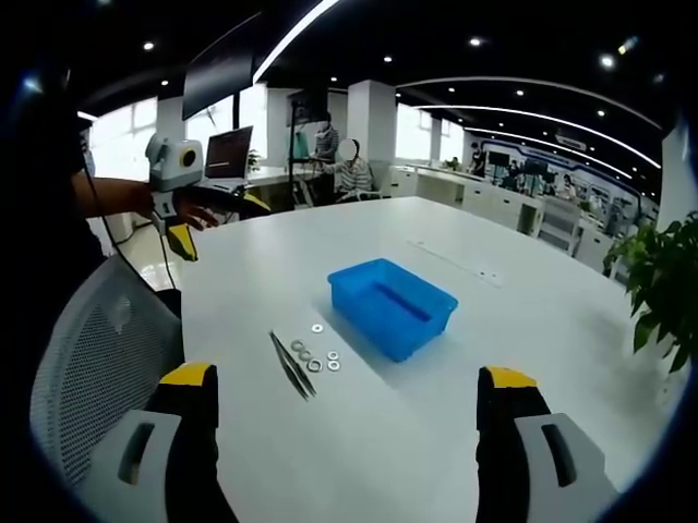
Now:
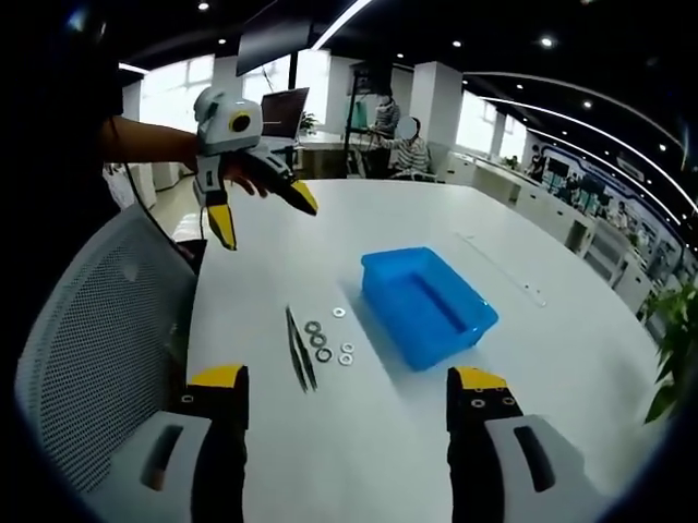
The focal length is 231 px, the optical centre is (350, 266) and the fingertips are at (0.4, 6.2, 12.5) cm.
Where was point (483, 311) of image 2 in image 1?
[444, 300]
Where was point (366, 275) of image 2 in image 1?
[334, 291]
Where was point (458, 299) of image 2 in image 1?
[419, 295]
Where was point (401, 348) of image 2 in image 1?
[379, 346]
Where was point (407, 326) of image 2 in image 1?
[379, 325]
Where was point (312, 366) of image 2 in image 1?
[307, 377]
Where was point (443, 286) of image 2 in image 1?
[403, 287]
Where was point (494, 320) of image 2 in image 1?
[455, 306]
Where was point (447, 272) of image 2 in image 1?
[405, 276]
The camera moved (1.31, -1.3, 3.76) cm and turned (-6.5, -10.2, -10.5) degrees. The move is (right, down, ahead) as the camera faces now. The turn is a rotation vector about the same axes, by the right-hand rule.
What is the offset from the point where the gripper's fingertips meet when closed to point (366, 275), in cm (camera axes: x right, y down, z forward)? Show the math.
Match in image 1: (334, 291)
Lens distortion: too large to triangulate
Estimated depth ≈ 31.1 cm
Right of the camera = (x - centre x) * depth / focal length = (366 - 350) * 31.1 / 231 = 2.2 cm
Down from the camera = (y - centre y) * depth / focal length = (275 - 266) * 31.1 / 231 = 1.2 cm
Offset = (right, down, depth) - fingertips = (2.2, 1.2, 31.1) - (0.4, 6.2, 12.5) = (1.8, -5.0, 18.6) cm
Is that point where the fingertips would close? no
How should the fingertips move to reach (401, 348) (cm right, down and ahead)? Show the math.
Match in image 1: (379, 346)
Lens distortion: small
Without the rotation = (379, 346) rotated by (6.5, 10.2, 10.5) degrees = (407, 327)
Disparity in y = 327 - 348 = -21 px
Pixels from centre = 327 - 266 = 61 px
Depth = (focal length * move down - pixels from centre * move ahead) / disparity = (231 * (-1.3) - 61 * 3.76) / (-21) = (-300.3 - 229.36) / (-21) = -529.66 / (-21) = 25.2 cm
Right of the camera ≈ 6.0 cm
Down from the camera ≈ 9.5 cm
Offset = (right, down, depth) - fingertips = (6.0, 9.5, 25.2) - (0.4, 6.2, 12.5) = (5.6, 3.3, 12.7) cm
Is that point where the fingertips would close? no
